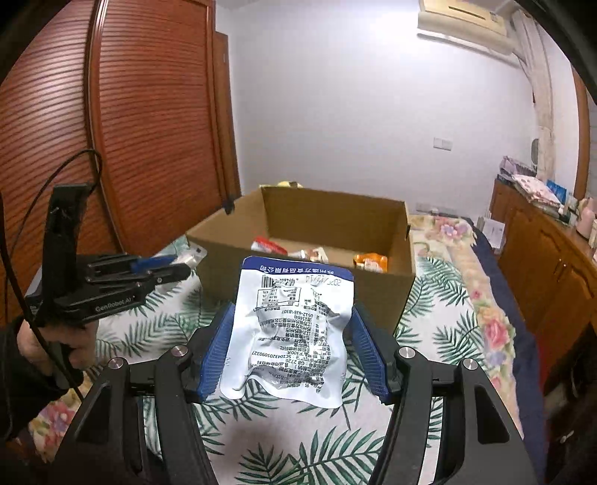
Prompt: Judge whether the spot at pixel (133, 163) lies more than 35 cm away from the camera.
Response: Yes

